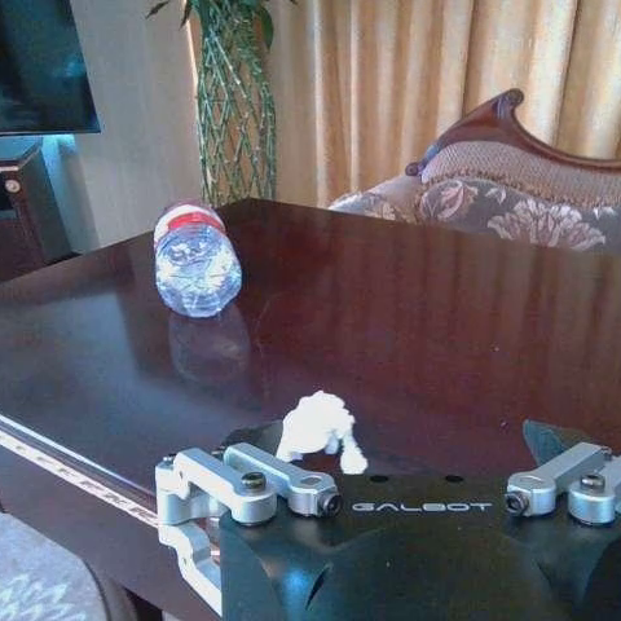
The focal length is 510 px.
Quick check: width of the bottle at [198, 263]? Tell me briefly.
Answer: The bottle at [198, 263] is roughly 2.5 inches across.
Which sits further from the lens, the scrap at [318, 424] or the bottle at [198, 263]? Use a full sentence.
Answer: In terms of distance to the camera, between the bottle at [198, 263] and the scrap at [318, 424] the larger belongs to the bottle.
